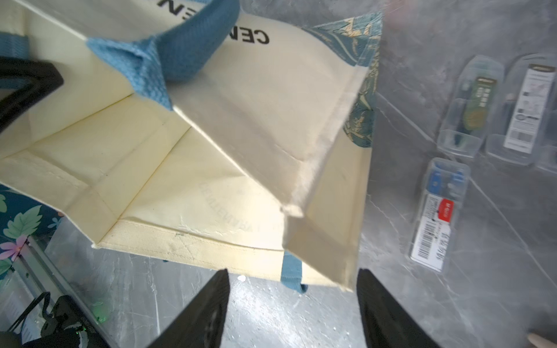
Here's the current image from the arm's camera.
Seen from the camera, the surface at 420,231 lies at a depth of twenty-three centimetres.
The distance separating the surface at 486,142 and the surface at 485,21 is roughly nineteen centimetres.
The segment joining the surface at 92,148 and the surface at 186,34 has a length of nineteen centimetres.
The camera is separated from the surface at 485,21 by twenty-nine centimetres.
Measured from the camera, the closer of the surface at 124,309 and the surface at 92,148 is the surface at 92,148.
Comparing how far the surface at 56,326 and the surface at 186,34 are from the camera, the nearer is the surface at 186,34.
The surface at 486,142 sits twenty-four centimetres from the camera.
